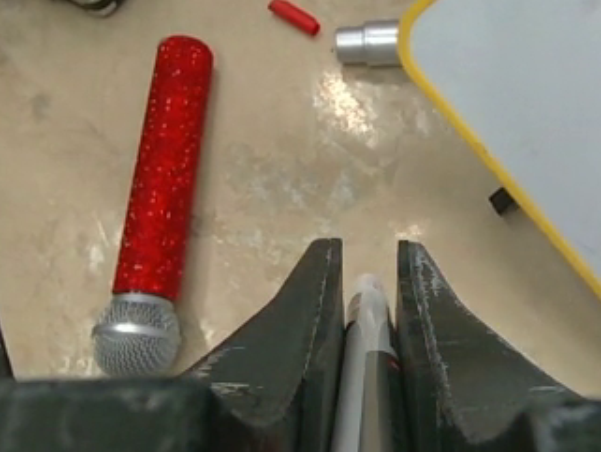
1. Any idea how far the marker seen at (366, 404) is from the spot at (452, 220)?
roughly 0.382 m
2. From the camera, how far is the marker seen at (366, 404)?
roughly 0.105 m
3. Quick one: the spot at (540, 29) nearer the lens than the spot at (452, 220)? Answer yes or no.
yes
